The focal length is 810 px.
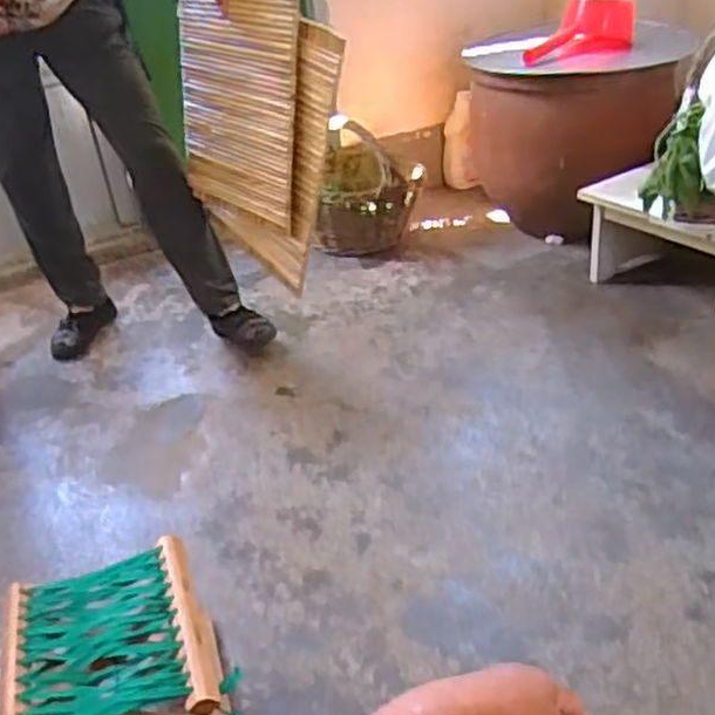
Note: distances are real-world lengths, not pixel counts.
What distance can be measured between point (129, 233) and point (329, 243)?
22.33 inches

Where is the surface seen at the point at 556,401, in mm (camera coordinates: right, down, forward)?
(379, 84, 1543)

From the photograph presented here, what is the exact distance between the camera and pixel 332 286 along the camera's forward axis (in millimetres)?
2054

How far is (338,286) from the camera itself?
205.3 cm

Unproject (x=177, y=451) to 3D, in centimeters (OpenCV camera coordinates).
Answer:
(-34.4, 18.1, 154.7)

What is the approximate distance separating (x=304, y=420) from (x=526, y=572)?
55.5 centimetres

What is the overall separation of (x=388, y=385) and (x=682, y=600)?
2.311 feet

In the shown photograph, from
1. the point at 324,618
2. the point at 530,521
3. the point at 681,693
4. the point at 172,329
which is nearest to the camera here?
the point at 681,693

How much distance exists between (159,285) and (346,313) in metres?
0.541

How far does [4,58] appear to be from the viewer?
1.581 m

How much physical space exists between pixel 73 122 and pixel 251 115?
86.4 cm

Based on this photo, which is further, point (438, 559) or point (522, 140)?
point (522, 140)

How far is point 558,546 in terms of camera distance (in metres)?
1.243

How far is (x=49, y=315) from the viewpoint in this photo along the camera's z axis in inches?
81.64

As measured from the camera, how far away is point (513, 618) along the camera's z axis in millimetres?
1125

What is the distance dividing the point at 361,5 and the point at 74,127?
0.802 metres

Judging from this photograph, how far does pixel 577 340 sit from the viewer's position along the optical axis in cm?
172.0

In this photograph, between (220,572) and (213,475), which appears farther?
(213,475)

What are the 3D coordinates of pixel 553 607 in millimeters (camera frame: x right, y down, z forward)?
(279, 356, 1134)

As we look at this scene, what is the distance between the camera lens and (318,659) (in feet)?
3.609

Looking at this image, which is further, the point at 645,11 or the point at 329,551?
the point at 645,11

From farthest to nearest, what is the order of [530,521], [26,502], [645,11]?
[645,11]
[26,502]
[530,521]

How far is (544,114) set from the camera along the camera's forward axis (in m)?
1.978
